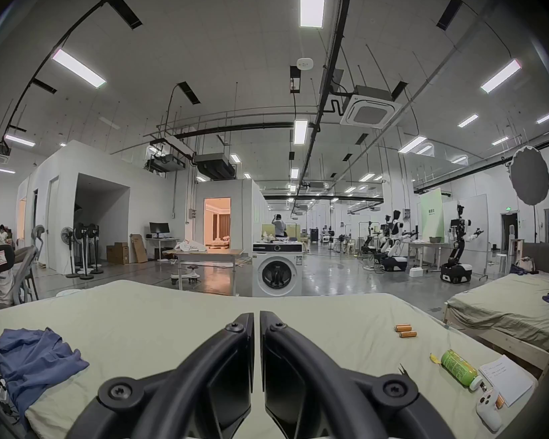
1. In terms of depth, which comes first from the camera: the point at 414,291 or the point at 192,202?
point at 414,291
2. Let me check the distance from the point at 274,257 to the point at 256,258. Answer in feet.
0.7
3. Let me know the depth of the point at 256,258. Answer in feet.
7.2
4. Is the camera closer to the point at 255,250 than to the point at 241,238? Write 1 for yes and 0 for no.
1
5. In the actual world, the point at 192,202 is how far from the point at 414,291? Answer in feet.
24.8
